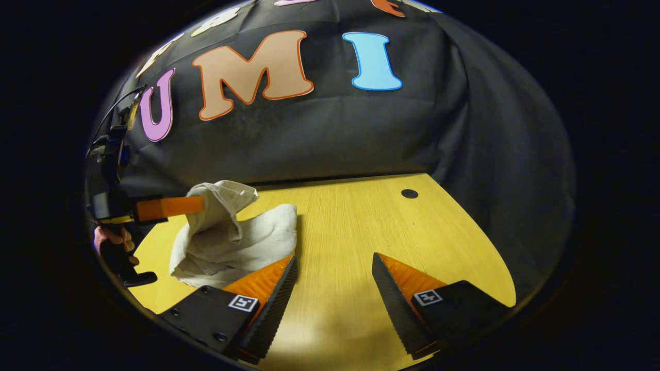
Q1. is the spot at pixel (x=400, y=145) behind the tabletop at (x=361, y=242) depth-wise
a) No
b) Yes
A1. b) Yes

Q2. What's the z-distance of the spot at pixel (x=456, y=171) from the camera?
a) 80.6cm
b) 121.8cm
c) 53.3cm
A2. c) 53.3cm

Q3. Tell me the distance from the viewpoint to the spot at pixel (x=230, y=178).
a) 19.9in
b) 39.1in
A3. a) 19.9in

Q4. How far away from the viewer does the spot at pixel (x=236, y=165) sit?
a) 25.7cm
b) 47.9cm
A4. b) 47.9cm

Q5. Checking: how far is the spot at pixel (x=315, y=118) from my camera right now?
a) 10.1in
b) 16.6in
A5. b) 16.6in

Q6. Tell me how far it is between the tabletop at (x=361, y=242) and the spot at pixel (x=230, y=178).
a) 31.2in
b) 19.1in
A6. b) 19.1in

